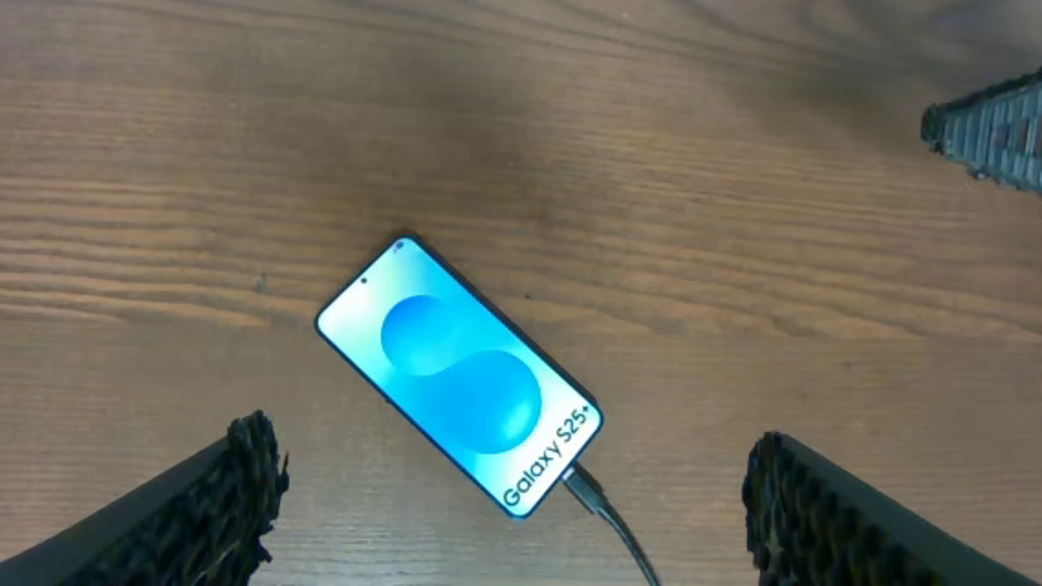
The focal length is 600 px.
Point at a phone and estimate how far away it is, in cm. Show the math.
Location: (425, 337)
Edge pixels: (357, 277), (566, 470)
Size in pixels = √((566 - 357)² + (470 - 277)²) = 284 px
Actual size ≈ 15.5 cm
Distance from the camera = focal length · actual size / size in pixels = 600 · 15.5 / 284 = 32.7 cm
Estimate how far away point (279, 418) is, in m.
0.315
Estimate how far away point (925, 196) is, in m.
0.413
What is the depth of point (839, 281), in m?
0.385
